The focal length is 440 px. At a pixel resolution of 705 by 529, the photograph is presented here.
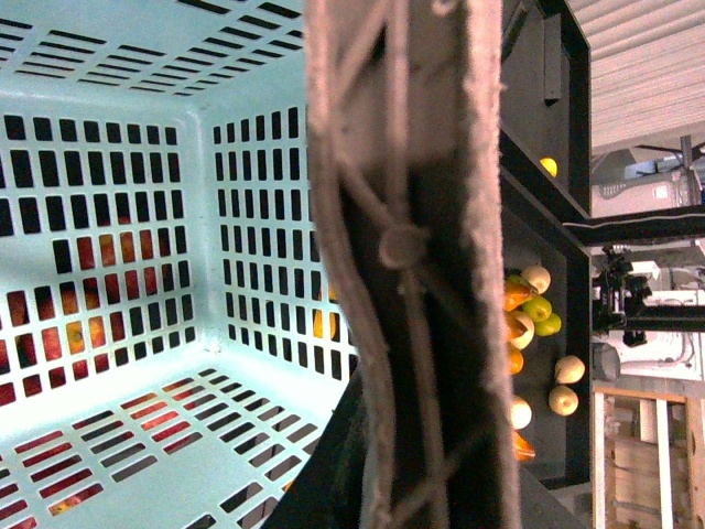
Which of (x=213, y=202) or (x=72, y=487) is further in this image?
(x=213, y=202)

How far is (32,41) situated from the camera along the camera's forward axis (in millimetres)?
191

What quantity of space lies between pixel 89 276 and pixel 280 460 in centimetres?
17.2

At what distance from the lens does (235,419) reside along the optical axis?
29.6cm

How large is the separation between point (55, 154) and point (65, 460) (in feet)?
0.595

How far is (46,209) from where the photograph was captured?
0.264 meters

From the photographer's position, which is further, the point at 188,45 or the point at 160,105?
the point at 160,105

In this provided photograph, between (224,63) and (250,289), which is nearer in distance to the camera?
(224,63)

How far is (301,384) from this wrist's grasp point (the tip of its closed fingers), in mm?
231

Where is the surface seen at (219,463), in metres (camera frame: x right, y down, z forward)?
(-0.078, 0.114, 0.258)

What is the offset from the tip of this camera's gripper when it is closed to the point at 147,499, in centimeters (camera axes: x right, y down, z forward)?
(-11.8, 10.0, 13.0)

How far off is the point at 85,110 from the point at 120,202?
5.9 centimetres

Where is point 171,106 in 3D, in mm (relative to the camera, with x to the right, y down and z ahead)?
(-126, -114, 304)

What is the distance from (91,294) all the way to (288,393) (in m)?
0.149

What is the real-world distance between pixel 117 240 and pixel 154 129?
81mm

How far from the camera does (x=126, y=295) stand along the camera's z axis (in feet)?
1.009

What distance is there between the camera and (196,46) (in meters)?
0.214

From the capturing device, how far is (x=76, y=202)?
10.79 inches

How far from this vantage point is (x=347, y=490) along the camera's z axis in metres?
0.061

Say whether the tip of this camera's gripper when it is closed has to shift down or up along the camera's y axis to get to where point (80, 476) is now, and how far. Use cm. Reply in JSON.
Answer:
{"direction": "down", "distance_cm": 9.4}

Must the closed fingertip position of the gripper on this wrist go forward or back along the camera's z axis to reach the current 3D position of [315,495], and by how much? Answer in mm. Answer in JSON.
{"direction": "back", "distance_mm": 42}

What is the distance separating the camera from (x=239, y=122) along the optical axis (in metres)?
0.302

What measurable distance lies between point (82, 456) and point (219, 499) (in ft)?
0.301

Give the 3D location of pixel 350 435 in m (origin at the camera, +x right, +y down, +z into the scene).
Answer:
(0.000, 0.026, 0.070)

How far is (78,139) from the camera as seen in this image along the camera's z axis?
27.0 cm
